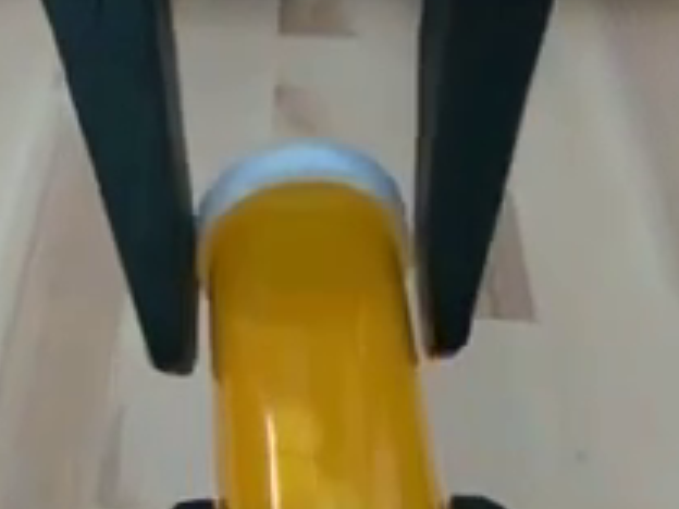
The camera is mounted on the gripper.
What depth would a depth sensor at the camera report for pixel (x=517, y=288) in cm?
35.5 cm
From this vantage point, how far off is pixel (x=96, y=464) in cm?
28.6 cm
Find the distance between pixel (x=363, y=168) and the camera. Report lengths in cm.
12.4 cm
Estimate the camera's range to pixel (x=367, y=363). Report lengths in cm.
10.6 cm
what is the distance from camera to pixel (x=540, y=213) minus the distance to pixel (x=239, y=252)
Report lengths in cm.
26.5 cm
Find the distance between pixel (x=249, y=181) and the camera. Report lengths in cm.
12.3 cm
Can you estimate how far pixel (x=517, y=288) is from pixel (x=363, y=168) in cm?
23.8 cm
